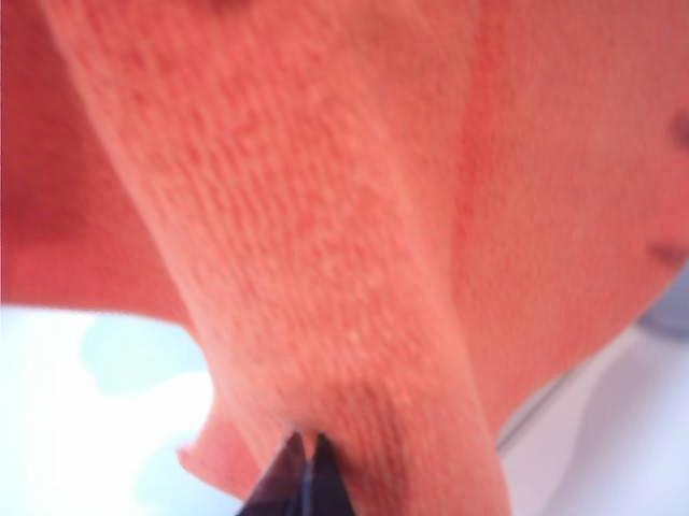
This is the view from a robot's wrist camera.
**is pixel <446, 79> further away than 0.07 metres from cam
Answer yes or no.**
Yes.

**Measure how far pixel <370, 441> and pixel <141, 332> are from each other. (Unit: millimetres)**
Around 203 millimetres.

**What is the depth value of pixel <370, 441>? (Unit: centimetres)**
About 9 centimetres.

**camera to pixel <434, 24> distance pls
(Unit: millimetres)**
The camera is 88 millimetres from pixel <434, 24>.

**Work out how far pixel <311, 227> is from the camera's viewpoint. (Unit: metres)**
Around 0.08 metres.

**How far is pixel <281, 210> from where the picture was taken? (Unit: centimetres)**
7 centimetres.

